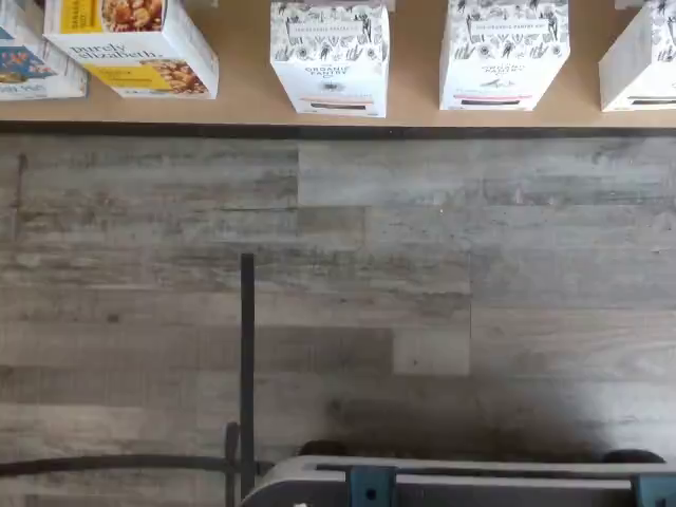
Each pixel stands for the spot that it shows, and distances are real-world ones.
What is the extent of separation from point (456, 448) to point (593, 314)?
25.9 centimetres

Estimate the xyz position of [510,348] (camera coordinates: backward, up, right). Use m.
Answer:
(-0.872, -0.113, 0.224)

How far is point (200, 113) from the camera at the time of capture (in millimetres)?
861

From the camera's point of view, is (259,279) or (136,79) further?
(259,279)

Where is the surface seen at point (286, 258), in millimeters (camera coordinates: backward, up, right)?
(-909, 10, -86)

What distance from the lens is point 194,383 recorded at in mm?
907

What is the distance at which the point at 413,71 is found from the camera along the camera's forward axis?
844 millimetres

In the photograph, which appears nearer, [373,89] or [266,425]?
[373,89]

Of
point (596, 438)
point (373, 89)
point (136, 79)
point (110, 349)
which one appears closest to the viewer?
point (373, 89)

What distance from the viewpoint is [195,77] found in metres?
0.783

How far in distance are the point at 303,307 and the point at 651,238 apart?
1.592 ft

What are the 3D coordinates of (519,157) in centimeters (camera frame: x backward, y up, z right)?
(-89.3, 15.0, 24.1)

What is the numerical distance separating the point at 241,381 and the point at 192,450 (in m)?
0.116

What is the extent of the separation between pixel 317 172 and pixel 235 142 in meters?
0.130

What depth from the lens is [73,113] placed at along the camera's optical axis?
876mm

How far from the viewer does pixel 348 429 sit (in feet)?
2.896

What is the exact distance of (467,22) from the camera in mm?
656

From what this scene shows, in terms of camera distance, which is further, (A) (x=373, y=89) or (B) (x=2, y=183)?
(B) (x=2, y=183)

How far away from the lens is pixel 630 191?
877 millimetres

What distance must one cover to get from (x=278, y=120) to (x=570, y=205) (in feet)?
1.367

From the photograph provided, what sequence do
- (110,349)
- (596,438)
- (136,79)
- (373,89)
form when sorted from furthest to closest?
(110,349) > (596,438) > (136,79) > (373,89)

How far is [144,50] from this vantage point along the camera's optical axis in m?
0.704

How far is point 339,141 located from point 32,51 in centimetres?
40.1
